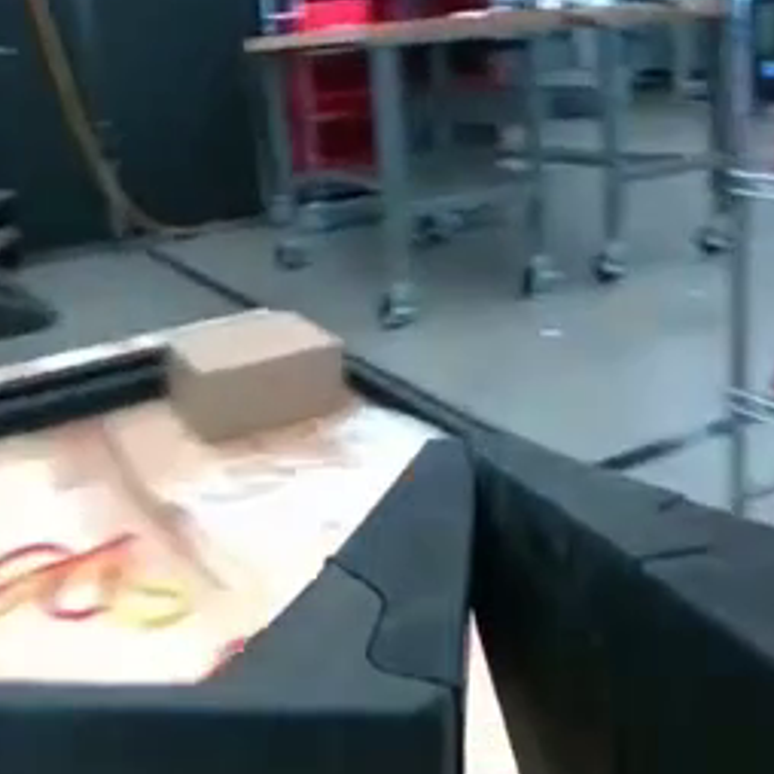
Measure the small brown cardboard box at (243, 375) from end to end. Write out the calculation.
True span ≈ 13.0 cm
Opposite edges: (168, 393), (340, 352)
Span in the image = √((340 − 168)² + (393 − 352)²) = 177 px
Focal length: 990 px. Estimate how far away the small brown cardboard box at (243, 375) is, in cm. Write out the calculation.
Depth = focal length × true span / span in the image = 990 × 13.0 / 177 = 72.7 cm
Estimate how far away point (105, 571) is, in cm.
52.5
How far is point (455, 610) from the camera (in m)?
0.069
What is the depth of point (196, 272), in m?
4.361
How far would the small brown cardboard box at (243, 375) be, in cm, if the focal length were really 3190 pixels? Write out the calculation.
Depth = focal length × true span / span in the image = 3190 × 13.0 / 177 = 234.3 cm
